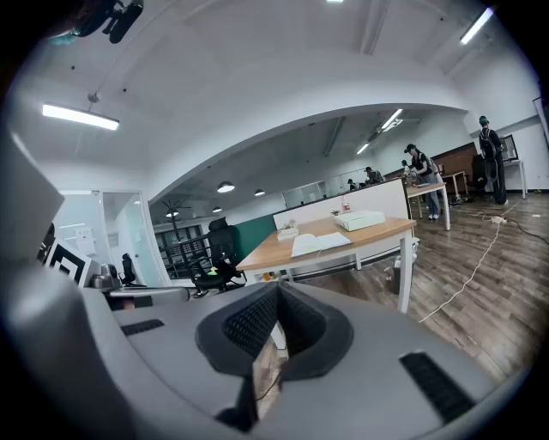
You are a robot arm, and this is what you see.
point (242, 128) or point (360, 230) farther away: point (242, 128)
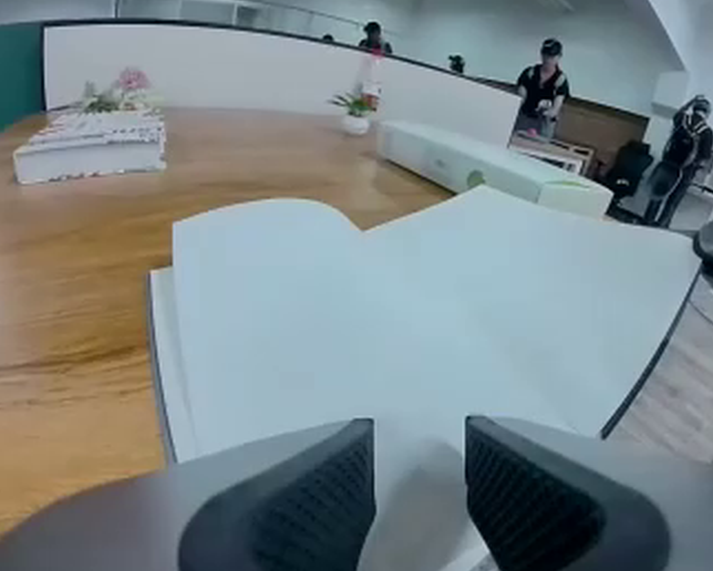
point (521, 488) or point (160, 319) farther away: point (160, 319)
